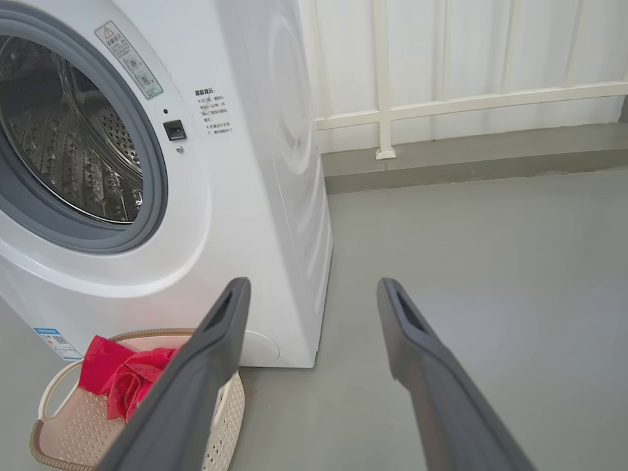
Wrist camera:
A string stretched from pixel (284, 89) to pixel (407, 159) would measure 886 millimeters.
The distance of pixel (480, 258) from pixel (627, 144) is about 775 millimeters.
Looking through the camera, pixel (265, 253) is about 458 millimeters away.
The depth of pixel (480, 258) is 851 millimeters.
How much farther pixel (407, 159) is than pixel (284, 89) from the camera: 781 millimeters.
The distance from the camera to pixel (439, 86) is 1268 millimeters.
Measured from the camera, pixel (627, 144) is 1107 millimeters away.
